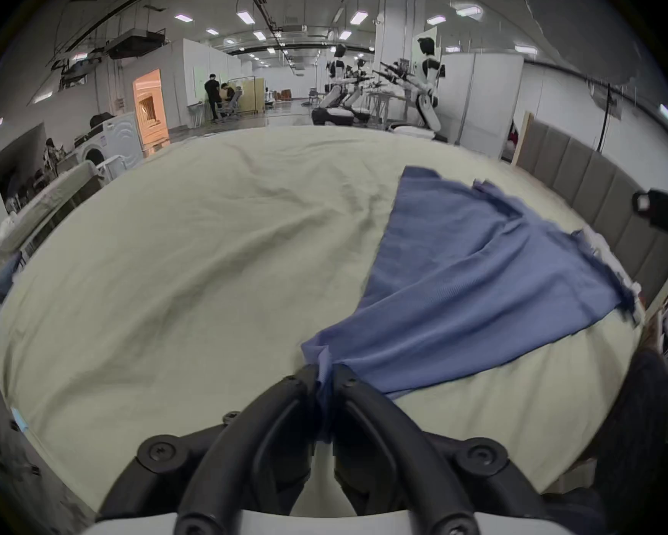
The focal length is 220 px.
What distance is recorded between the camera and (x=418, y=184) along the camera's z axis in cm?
33.4

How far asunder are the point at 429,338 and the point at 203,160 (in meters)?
0.59

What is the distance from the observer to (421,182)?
0.34 m

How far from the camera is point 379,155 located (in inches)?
18.56

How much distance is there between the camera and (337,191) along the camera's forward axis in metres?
0.29

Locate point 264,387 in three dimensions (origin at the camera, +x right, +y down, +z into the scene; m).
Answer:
(-0.042, 0.073, 0.116)

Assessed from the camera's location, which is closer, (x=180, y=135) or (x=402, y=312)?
(x=402, y=312)

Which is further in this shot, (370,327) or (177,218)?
(177,218)

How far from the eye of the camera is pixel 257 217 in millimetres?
234

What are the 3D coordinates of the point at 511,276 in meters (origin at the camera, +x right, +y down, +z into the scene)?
(0.193, 0.008, 0.186)

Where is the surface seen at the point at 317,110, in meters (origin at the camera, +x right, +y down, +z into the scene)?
(-0.258, -2.692, 3.098)

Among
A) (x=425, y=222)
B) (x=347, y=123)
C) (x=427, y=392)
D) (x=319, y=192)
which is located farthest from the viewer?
(x=347, y=123)

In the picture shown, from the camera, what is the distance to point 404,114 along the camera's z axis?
4.06m

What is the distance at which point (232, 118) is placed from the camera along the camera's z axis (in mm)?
5026

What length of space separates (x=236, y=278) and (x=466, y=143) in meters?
3.79

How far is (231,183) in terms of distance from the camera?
313 mm

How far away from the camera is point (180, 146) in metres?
0.65

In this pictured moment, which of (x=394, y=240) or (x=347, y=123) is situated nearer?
(x=394, y=240)

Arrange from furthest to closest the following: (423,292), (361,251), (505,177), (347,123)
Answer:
1. (347,123)
2. (505,177)
3. (361,251)
4. (423,292)

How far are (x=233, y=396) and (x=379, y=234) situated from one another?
20.1 cm

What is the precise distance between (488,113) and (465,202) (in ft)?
10.56

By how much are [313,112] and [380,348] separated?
4092 millimetres

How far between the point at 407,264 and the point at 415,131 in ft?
8.73
